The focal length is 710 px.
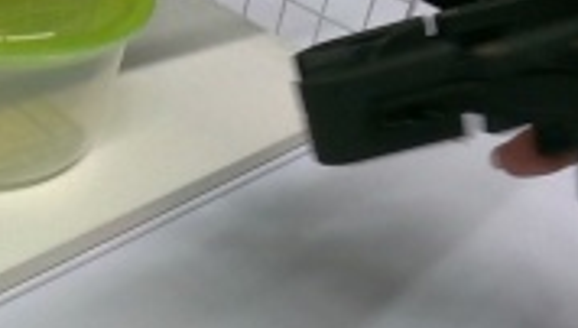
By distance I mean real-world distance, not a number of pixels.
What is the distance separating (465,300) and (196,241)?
10.8cm

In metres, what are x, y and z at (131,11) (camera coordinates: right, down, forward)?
(-0.053, -0.051, 0.236)

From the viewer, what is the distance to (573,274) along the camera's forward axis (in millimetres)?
316

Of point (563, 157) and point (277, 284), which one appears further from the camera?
point (277, 284)

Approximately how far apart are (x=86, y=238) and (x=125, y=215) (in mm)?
18

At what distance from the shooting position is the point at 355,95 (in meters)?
0.184

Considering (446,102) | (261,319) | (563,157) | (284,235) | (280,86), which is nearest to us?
(446,102)

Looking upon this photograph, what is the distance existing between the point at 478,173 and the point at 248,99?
0.405 ft

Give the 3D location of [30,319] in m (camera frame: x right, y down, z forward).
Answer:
(-0.082, 0.049, 0.213)

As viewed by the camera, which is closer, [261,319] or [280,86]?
[261,319]

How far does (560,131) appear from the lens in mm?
209

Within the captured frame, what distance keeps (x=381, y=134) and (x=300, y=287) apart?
0.094 meters

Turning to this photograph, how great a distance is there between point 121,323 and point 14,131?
0.234 feet

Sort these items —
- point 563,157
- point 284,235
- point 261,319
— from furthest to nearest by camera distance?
point 284,235
point 261,319
point 563,157

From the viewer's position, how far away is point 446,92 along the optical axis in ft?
0.595

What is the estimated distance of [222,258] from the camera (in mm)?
262

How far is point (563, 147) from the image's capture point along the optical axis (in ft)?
0.686

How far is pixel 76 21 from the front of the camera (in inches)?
9.49

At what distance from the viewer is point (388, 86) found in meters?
0.183

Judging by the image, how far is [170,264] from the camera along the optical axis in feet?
0.825

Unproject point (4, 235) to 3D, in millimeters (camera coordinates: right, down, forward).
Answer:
(-93, 23, 222)

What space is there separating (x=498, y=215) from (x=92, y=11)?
0.677 ft
